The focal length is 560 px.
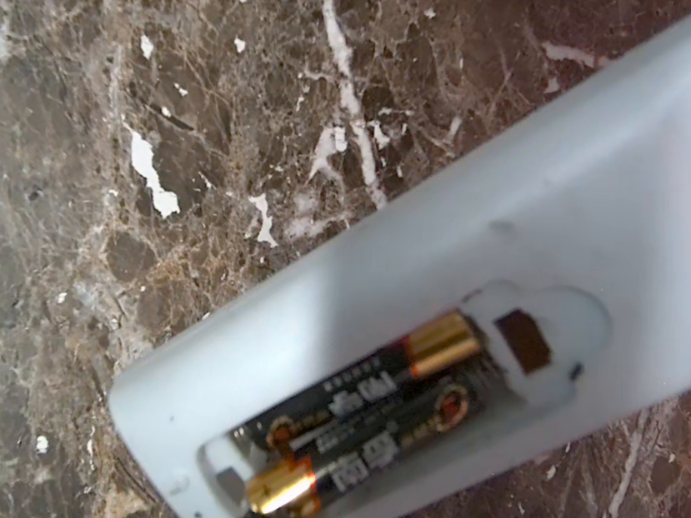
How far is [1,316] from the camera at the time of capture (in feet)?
0.582

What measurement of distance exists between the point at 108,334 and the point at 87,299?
0.045 ft

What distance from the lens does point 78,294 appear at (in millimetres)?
186

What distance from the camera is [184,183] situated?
7.75 inches

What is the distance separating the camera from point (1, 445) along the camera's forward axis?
0.594ft

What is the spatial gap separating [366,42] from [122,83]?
3.70 inches

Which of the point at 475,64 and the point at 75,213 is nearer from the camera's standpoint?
the point at 75,213

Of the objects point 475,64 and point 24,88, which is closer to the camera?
point 24,88

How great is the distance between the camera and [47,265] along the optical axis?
182 millimetres

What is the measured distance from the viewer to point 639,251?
85 mm

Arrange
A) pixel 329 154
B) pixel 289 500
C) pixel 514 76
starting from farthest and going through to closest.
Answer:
pixel 514 76 → pixel 329 154 → pixel 289 500

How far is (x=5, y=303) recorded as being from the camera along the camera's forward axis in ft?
0.583

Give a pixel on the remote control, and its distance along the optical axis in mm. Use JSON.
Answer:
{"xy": [638, 198], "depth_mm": 82}

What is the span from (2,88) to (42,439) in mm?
114

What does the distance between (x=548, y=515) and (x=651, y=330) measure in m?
0.206

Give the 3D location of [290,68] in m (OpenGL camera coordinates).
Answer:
(-0.021, 0.067, -0.208)

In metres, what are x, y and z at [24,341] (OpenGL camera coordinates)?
(-0.111, -0.027, -0.181)

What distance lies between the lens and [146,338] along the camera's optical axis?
0.196m

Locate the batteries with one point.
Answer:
[373, 449]
